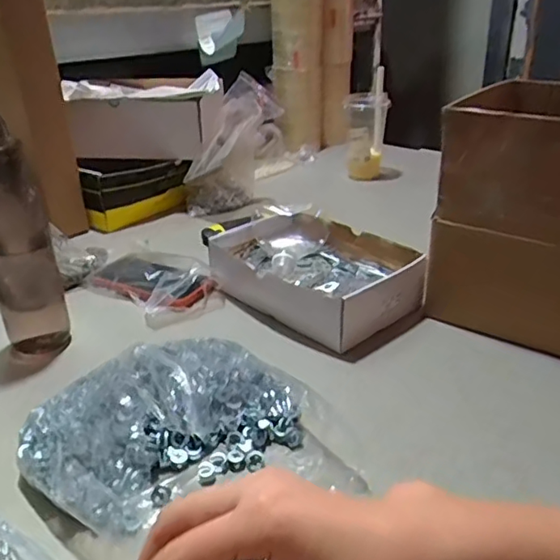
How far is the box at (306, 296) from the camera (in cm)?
72.7
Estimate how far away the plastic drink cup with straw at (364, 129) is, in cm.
122.2
